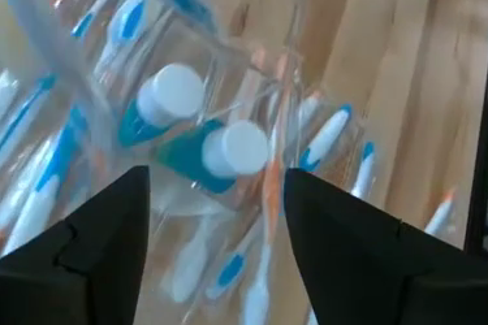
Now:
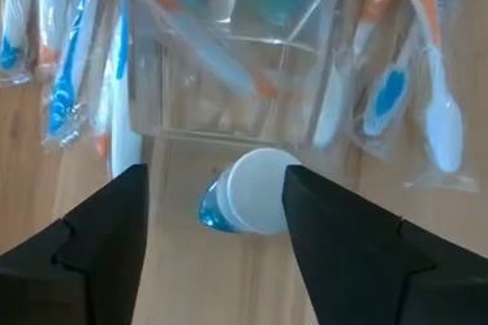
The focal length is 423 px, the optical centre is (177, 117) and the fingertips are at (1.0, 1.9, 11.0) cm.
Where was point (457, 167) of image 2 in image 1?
out of view
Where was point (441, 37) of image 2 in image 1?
[274, 238]
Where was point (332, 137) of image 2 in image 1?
[188, 296]
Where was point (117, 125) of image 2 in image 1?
[20, 231]
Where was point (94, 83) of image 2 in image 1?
[5, 186]
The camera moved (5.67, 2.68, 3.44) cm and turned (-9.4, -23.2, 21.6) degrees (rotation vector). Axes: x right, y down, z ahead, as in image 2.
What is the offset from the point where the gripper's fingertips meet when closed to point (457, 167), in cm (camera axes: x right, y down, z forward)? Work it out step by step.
In image 1: out of view, so can't triangulate
Depth by eye ≈ 18.5 cm
Right of the camera ≈ 12.4 cm
Down from the camera ≈ 2.2 cm
From the fingertips = (right, down, depth) - fingertips = (12.4, 2.2, 18.5) - (1.0, 1.9, 11.0) = (11.4, 0.3, 7.5) cm
Would the fingertips close on that exact spot? no
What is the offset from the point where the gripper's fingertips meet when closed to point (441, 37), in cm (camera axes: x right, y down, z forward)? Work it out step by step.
In image 1: (274, 238)
Lens distortion: small
Corrected for the turn = (274, 238) rotated by (9.4, 23.2, -21.6) degrees = (511, 96)
Parallax in x = 511 - 441 = 70 px
Pixels from centre = 511 - 177 = 334 px
Depth = (focal length × move right - pixels from centre × move ahead) / parallax = (423 × 5.67 - 334 × 3.44) / 70 = (2398.41 - 1148.96) / 70 = 1249.45 / 70 = 17.8 cm
Right of the camera ≈ 11.2 cm
Down from the camera ≈ -3.5 cm
From the fingertips = (right, down, depth) - fingertips = (11.2, -3.5, 17.8) - (1.0, 1.9, 11.0) = (10.2, -5.4, 6.8) cm
Would the fingertips close on that exact spot? no
